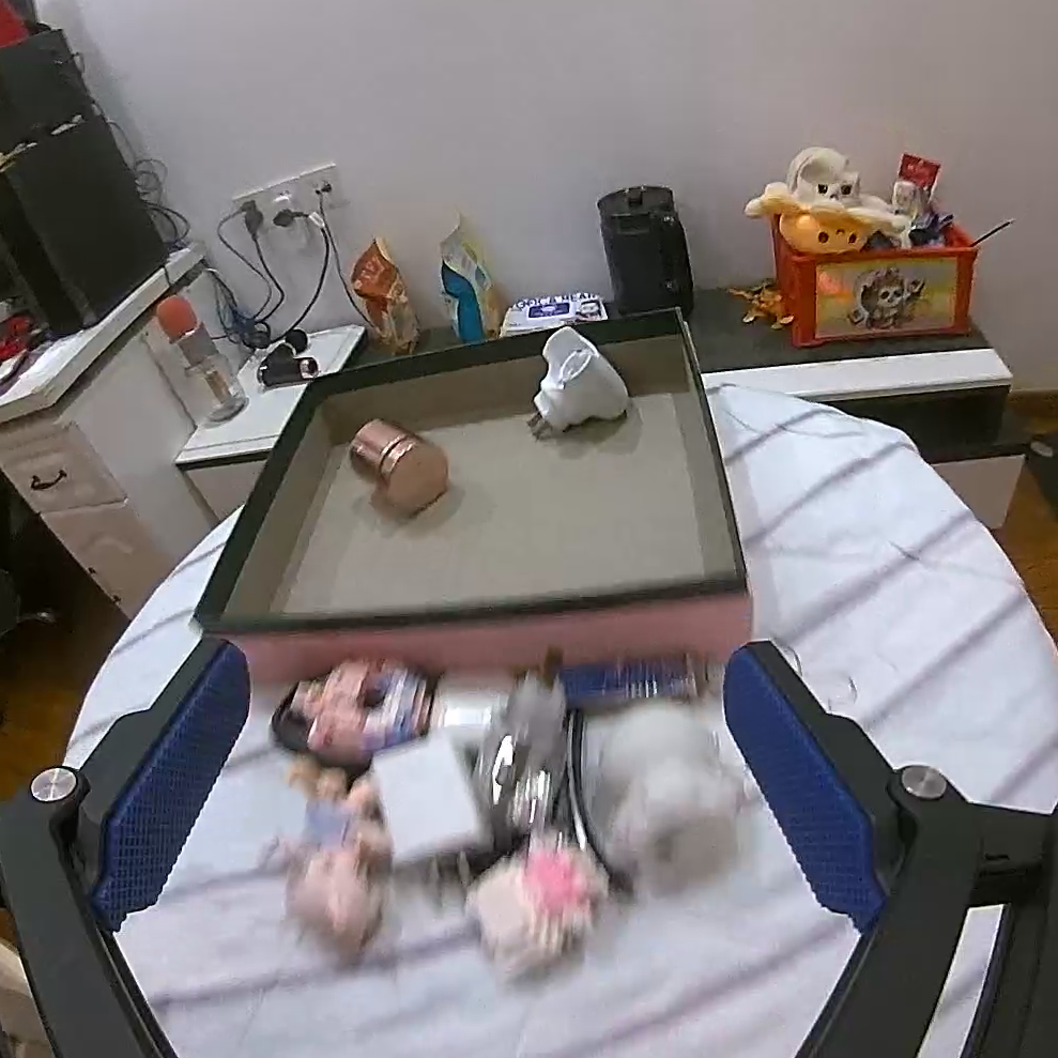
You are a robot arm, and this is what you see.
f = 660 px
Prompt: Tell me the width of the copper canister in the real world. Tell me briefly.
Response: Edge to edge, the copper canister spans 69 mm.

